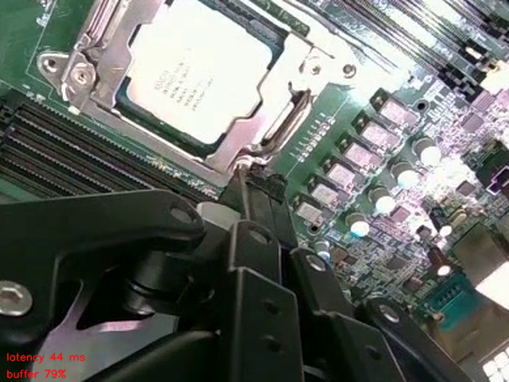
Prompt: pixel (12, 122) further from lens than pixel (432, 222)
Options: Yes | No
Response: No

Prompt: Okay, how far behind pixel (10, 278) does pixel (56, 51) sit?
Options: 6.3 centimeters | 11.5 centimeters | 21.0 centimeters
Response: 11.5 centimeters

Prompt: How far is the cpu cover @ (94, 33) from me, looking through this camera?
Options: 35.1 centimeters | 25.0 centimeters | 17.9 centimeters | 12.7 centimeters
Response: 17.9 centimeters

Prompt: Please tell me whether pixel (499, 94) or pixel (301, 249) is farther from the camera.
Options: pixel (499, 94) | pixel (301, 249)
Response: pixel (499, 94)

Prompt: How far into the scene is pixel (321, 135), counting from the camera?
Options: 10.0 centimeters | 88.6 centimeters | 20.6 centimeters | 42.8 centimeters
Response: 20.6 centimeters

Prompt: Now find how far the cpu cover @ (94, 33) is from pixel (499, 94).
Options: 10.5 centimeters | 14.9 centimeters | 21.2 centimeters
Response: 14.9 centimeters

